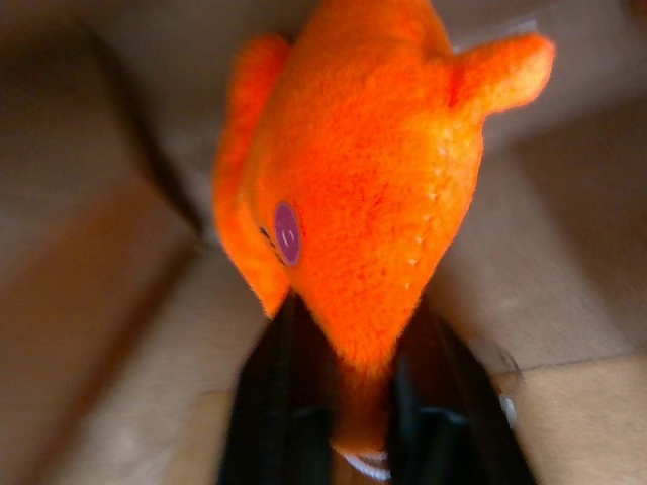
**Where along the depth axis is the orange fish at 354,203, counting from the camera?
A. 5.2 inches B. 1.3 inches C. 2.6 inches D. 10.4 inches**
C

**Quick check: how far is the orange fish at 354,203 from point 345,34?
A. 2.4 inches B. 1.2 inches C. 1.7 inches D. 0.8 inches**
C

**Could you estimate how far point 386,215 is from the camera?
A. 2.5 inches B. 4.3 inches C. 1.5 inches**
A

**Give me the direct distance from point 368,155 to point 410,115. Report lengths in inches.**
0.4 inches.

